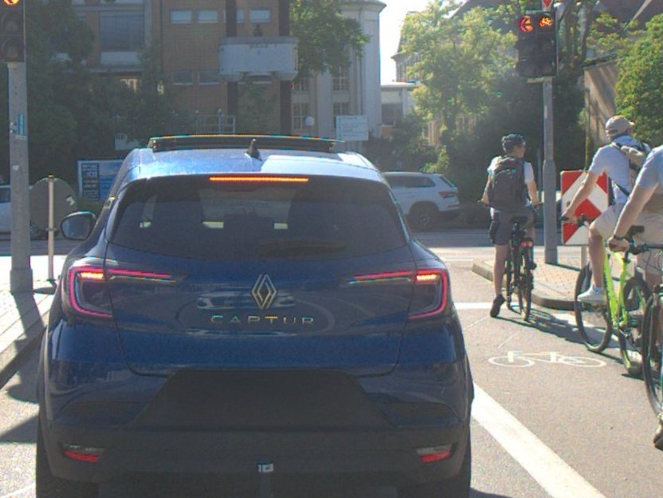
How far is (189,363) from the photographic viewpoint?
4.83m

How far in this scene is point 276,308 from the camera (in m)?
4.78

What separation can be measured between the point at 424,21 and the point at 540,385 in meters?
70.8

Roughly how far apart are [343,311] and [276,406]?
1.39 ft

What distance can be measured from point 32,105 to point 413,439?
4961cm

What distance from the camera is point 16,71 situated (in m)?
51.2

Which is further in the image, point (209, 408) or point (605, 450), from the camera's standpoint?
point (605, 450)

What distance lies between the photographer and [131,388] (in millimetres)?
4838

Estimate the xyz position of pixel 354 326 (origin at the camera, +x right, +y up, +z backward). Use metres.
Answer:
(0.08, -0.28, -4.96)

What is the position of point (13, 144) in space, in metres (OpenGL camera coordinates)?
(-13.05, 4.07, -52.09)

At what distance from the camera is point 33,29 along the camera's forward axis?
52409 mm

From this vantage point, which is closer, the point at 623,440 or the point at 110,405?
the point at 110,405

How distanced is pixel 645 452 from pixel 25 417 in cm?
353

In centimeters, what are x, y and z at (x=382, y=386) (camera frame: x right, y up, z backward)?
(19, -50, -495)

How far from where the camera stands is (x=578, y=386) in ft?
29.3

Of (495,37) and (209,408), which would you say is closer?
(209,408)

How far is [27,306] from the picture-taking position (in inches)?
484

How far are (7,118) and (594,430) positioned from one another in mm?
47320

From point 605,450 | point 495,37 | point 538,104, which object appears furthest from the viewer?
point 495,37

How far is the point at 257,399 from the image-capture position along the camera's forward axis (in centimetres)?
483

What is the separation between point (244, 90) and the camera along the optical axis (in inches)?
2629

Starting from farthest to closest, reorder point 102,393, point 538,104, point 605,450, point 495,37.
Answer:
1. point 495,37
2. point 538,104
3. point 605,450
4. point 102,393

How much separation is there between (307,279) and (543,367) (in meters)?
5.21
